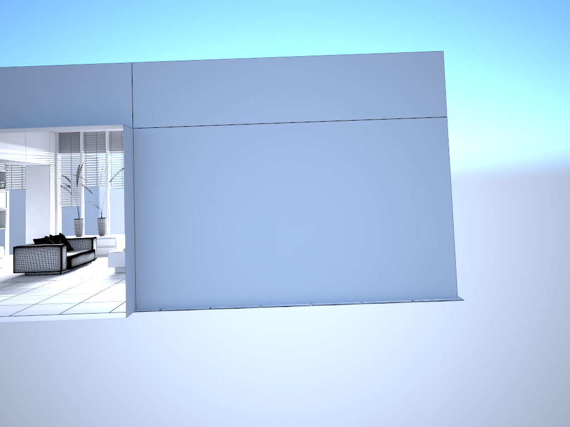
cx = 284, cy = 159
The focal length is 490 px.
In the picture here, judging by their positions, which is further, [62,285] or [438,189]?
[62,285]

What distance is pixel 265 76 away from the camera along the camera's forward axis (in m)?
6.12

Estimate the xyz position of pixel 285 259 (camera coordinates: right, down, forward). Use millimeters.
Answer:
(3, 1231, 5977)

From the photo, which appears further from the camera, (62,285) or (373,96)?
(62,285)

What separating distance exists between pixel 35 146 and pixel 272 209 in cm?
780

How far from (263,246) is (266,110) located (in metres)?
1.67

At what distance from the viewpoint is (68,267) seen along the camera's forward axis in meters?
9.05

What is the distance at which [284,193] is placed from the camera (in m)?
6.03

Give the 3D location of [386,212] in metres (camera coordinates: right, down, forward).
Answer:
(1.24, 0.65, 6.01)

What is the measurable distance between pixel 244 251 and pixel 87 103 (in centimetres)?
267

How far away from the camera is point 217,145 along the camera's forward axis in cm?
607

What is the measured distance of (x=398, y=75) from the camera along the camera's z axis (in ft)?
20.1

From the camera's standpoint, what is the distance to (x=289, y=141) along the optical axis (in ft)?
19.9

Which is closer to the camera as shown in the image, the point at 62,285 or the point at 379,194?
the point at 379,194

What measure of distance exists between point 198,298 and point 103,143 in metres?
7.88

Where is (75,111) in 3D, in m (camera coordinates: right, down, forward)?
(-2.61, -0.59, 6.11)

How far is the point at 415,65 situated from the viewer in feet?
20.1

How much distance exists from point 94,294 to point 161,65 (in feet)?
11.2

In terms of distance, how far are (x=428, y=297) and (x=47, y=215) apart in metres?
9.63

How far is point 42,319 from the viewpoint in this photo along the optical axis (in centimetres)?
564

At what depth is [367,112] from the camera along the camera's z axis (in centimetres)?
609
